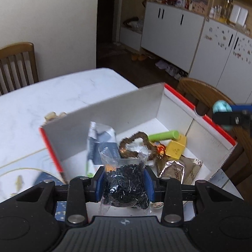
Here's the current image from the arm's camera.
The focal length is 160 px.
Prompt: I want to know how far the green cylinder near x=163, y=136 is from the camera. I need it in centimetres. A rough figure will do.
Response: 32 cm

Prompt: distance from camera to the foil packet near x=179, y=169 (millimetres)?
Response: 287 mm

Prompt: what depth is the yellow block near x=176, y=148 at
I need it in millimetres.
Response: 304 mm

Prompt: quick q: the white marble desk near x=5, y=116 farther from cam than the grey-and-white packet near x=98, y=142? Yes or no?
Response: Yes

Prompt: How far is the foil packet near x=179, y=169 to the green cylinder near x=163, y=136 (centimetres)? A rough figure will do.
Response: 7 cm

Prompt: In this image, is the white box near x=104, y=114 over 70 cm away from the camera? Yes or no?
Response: No

